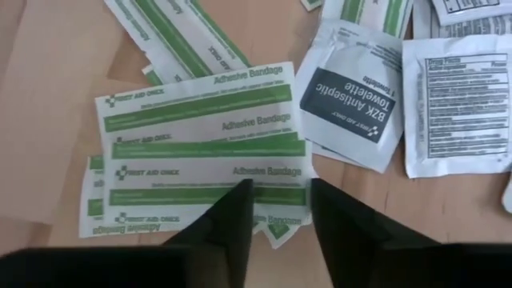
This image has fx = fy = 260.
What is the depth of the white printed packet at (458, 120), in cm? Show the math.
Actual size ≈ 4.7 cm
Opposite edges: (457, 39), (460, 173)
Size in the image = √((460 - 457)² + (173 - 39)²) = 134 px
Depth = focal length × actual size / size in the image = 260 × 4.7 / 134 = 9.1 cm
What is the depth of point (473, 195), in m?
0.089
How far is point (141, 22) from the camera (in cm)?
9.0
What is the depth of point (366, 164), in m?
0.084
